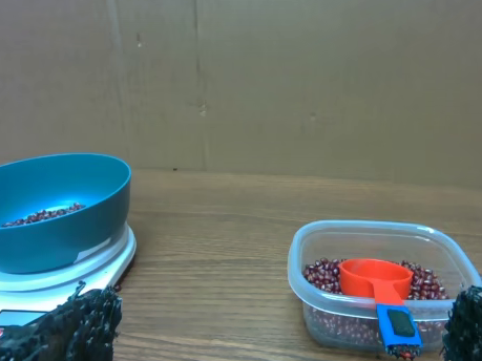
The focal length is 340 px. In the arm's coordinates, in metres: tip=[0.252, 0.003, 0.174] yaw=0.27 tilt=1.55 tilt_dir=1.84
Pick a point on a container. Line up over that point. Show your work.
Container: at (320, 303)
Going straight down, the gripper lands: below the picture
Gap right in the picture ≈ 0.029 m
Gap up in the picture ≈ 0.122 m
Picture right, in the arm's axes = (cos(yaw), sin(yaw)) = (cos(0.27), sin(0.27)) = (0.964, 0.267)
Picture up, in the arm's axes = (-sin(yaw), cos(yaw)) = (-0.267, 0.964)
Move = gap right · picture right + gap up · picture up = 0.029 · (0.964, 0.267) + 0.122 · (-0.267, 0.964) = (-0.005, 0.125) m
Target = tip + move = (0.252, 0.003) + (-0.005, 0.125) = (0.247, 0.128) m
Distance to move = √((-0.005)² + 0.125²) = 0.125 m
Lined up before the move (within 0.02 m)? 0.125 ≥ 0.02, so no
